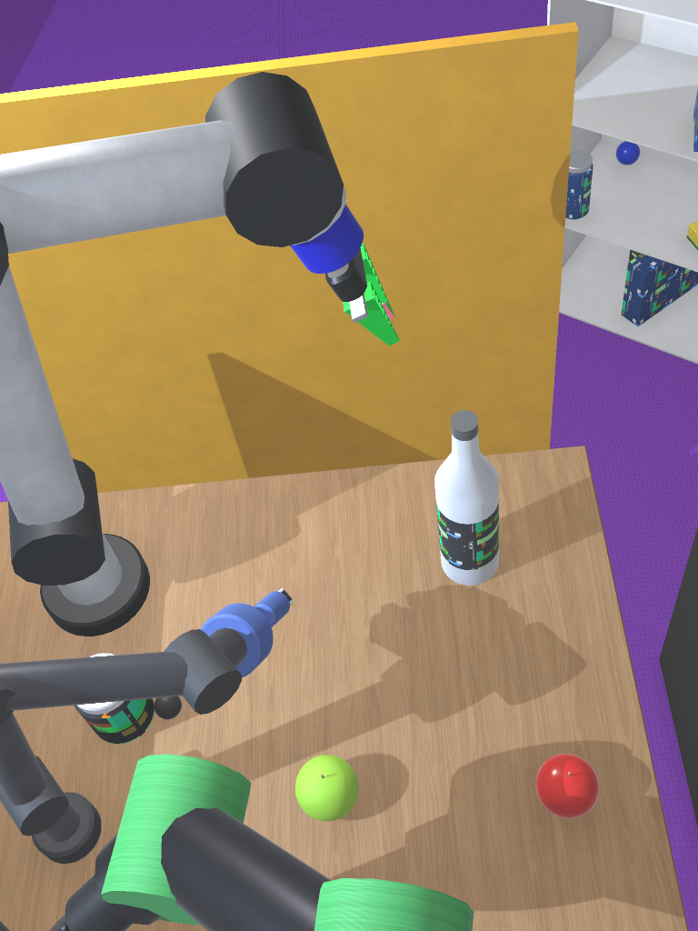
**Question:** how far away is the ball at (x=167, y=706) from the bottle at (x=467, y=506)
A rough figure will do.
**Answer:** 0.4 meters

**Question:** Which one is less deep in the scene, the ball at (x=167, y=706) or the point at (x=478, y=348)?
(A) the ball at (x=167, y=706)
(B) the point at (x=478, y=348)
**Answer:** A

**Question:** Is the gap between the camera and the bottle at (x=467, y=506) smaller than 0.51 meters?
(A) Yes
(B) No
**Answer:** B

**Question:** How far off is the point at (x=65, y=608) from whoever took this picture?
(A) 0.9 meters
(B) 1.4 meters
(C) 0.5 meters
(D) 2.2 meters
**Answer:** B

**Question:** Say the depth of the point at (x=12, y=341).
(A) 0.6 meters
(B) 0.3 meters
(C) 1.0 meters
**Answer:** C

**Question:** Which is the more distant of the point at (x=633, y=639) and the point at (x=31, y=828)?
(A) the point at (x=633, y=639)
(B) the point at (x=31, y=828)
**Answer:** A

